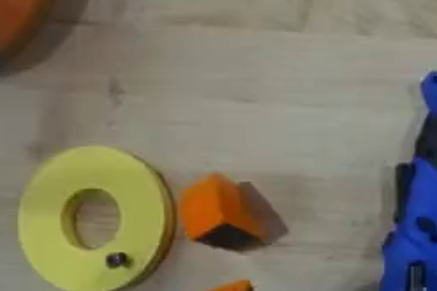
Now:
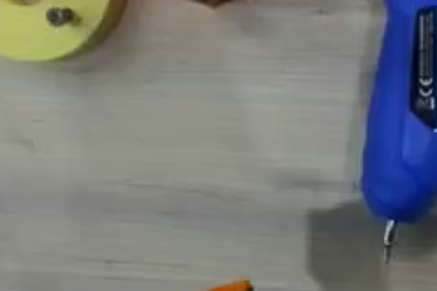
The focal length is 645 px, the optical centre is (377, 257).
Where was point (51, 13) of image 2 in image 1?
[110, 256]
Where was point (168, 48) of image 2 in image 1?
[200, 285]
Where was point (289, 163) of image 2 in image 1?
out of view
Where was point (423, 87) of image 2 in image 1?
out of view
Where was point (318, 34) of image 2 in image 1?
[326, 276]
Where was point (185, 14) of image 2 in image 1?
[218, 259]
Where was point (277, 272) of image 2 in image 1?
out of view
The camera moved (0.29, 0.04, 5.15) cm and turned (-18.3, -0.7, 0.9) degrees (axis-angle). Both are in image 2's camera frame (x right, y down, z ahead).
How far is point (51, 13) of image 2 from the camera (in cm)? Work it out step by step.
In image 1: (110, 256)
Lens distortion: small
With the camera's turn undone = (110, 256) rotated by (18.3, 0.7, -0.9) degrees = (104, 48)
Disparity in x = 104 − 51 = 53 px
Pixels from centre = 104 − 377 = -273 px
Depth = (focal length × move right − pixels from centre × move ahead) ÷ disparity = (645 × 0.29 − (-273) × 5.15) ÷ 53 = (187.05 − (-1405.95)) ÷ 53 = 1593 ÷ 53 = 30.1 cm
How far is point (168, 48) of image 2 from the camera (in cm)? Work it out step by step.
In image 1: (200, 285)
Lens distortion: small
With the camera's turn undone = (200, 285) rotated by (18.3, 0.7, -0.9) degrees = (201, 77)
Disparity in x = 201 − 168 = 33 px
Pixels from centre = 201 − 377 = -176 px
Depth = (focal length × move right − pixels from centre × move ahead) ÷ disparity = (645 × 0.29 − (-176) × 5.15) ÷ 33 = (187.05 − (-906.4)) ÷ 33 = 1093.45 ÷ 33 = 33.1 cm
